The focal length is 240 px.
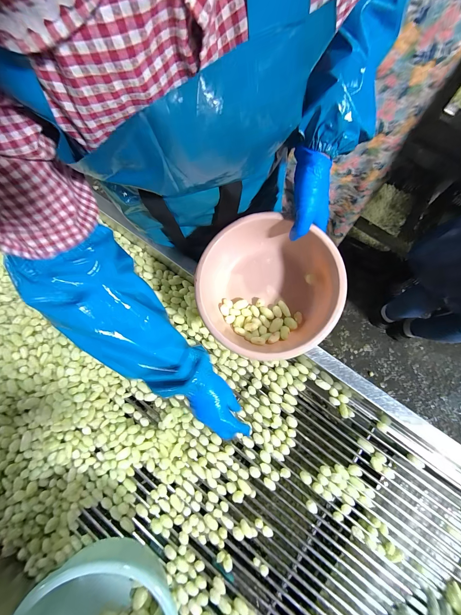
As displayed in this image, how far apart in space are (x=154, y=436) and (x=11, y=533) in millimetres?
319

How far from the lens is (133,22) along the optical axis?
0.122 meters

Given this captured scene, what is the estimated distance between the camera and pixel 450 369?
3.658 feet

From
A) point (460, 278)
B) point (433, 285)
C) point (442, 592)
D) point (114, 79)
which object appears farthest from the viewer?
point (433, 285)

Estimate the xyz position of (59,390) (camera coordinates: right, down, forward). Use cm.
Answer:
(-37.3, 18.0, 51.9)

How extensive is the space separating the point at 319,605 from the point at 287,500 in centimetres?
18.6

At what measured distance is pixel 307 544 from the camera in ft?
1.535

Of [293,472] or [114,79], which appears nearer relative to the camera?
[114,79]

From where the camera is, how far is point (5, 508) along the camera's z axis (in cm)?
48.1

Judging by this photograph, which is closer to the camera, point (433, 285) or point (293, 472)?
point (293, 472)

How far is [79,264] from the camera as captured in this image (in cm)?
27.9

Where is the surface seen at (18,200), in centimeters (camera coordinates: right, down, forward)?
(-18.3, -9.3, 20.6)

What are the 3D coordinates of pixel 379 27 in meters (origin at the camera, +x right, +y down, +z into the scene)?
(0.168, -0.316, 0.267)

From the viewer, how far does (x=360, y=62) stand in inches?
11.05

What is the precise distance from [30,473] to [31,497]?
1.78 inches

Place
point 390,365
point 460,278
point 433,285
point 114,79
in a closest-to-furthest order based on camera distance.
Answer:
point 114,79 < point 460,278 < point 433,285 < point 390,365

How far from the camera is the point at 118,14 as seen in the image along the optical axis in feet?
0.392

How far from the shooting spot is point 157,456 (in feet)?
1.630

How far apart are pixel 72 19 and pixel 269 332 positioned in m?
0.412

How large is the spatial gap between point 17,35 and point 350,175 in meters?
0.678

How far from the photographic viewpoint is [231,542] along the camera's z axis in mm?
469

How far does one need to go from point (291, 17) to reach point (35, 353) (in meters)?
0.685

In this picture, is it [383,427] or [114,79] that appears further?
[383,427]
